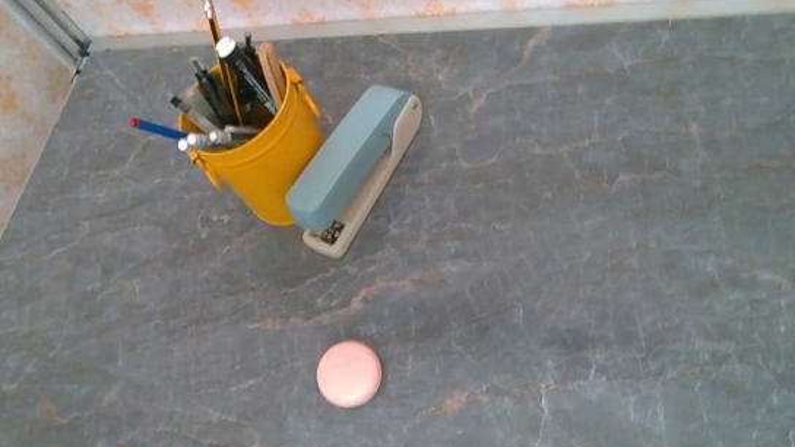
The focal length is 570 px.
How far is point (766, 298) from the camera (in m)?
0.362
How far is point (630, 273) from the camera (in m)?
0.397
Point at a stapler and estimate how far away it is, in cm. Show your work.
Position in the image: (342, 183)
Edges: (305, 241), (396, 89)
Size in the image = √((396 - 305)² + (241 - 89)²) = 177 px
Actual size ≈ 14.5 cm
Distance from the camera = focal length × actual size / size in the image = 570 × 14.5 / 177 = 46.7 cm
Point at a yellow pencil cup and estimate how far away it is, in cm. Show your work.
Position in the image: (260, 168)
Edges: (235, 192), (319, 111)
Size in the image = √((319 - 235)² + (192 - 111)²) = 117 px
Actual size ≈ 9.4 cm
Distance from the camera = focal length × actual size / size in the image = 570 × 9.4 / 117 = 45.8 cm
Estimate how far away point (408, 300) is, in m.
0.448
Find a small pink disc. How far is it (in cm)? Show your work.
Position in the image: (348, 367)
Edges: (349, 341), (349, 406)
Size in the image = 406 - 341 = 65 px
Actual size ≈ 4.9 cm
Distance from the camera = focal length × actual size / size in the image = 570 × 4.9 / 65 = 43.0 cm
